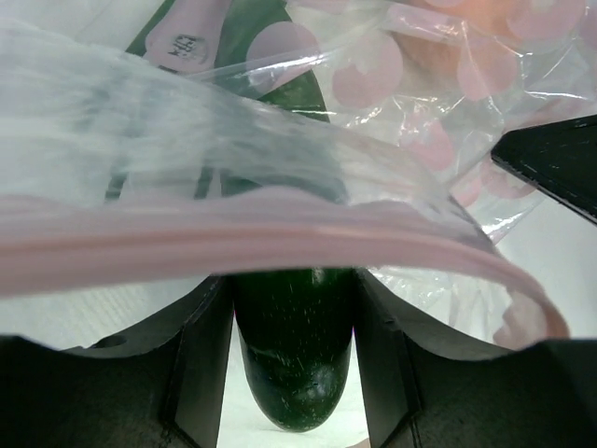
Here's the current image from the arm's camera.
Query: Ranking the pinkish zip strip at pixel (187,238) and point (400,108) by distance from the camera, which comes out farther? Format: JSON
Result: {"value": "point (400,108)"}
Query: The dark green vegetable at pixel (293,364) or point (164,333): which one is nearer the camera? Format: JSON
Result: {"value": "point (164,333)"}
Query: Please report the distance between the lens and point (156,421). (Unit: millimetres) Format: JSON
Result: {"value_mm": 63}
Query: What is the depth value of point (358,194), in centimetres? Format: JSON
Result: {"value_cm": 16.1}
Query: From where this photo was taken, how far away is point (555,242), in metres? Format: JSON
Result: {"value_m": 0.242}
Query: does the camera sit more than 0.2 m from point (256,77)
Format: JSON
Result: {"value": false}
